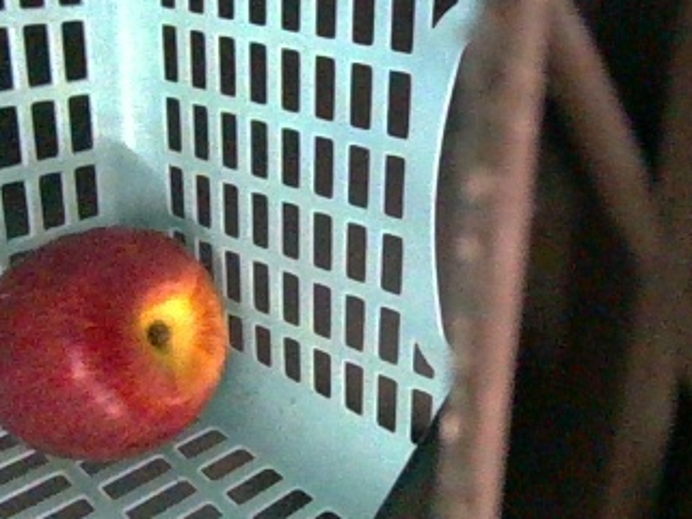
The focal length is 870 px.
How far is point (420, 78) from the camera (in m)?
0.256
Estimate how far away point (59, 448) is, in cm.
27.9
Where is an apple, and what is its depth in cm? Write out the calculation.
Position in the image: (100, 338)
Opposite edges: (97, 230), (97, 459)
Apparent span = 459 - 230 = 229 px
Physical span ~ 7.7 cm
Depth = focal length * physical span / apparent span = 870 * 7.7 / 229 = 29.3 cm
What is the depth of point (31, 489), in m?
0.286
